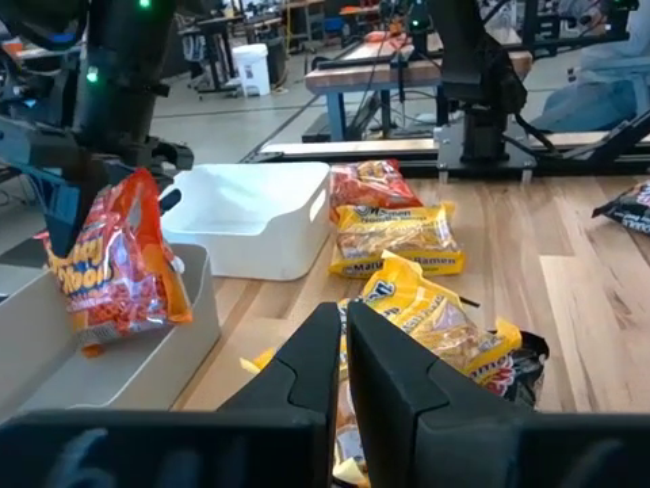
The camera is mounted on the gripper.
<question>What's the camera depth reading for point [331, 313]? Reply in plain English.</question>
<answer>9.8 cm or so.</answer>
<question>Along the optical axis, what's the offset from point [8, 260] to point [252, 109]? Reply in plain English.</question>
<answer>My estimate is 248.3 cm.</answer>
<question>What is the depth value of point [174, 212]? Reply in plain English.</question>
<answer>I'd say 53.1 cm.</answer>
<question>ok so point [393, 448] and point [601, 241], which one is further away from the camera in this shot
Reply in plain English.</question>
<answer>The farther one is point [601, 241].</answer>
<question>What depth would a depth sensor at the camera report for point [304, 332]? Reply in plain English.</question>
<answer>Close to 8.6 cm.</answer>
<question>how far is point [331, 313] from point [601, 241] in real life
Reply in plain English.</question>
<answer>44.9 cm or so.</answer>
